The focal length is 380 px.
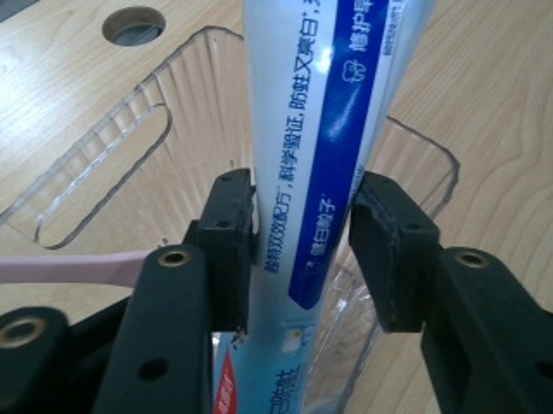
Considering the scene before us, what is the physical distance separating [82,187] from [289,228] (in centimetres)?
18.2

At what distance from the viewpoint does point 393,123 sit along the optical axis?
9.94 inches

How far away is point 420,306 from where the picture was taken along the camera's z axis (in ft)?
0.261

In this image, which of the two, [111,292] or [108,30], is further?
[108,30]

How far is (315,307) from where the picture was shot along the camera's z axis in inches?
3.80

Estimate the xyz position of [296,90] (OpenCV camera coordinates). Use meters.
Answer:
(0.004, -0.024, 0.076)

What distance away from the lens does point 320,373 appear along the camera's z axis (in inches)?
6.95

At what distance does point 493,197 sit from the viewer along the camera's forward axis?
22.5 cm

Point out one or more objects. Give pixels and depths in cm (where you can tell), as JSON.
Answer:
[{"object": "pink toothbrush", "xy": [42, 268], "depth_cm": 9.4}, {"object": "clear plastic container", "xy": [85, 163]}]

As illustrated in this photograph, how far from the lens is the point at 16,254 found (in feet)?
0.662

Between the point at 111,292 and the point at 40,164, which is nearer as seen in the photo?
the point at 111,292

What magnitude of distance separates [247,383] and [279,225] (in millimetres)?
48

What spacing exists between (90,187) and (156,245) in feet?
0.190

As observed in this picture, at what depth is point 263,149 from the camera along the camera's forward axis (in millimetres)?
84

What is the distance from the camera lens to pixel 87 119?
0.817 feet

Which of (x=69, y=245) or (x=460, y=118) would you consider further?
(x=460, y=118)

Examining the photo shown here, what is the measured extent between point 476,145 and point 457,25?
125 mm

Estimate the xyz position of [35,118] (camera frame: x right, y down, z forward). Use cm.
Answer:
(-16.0, -5.9, 24.8)
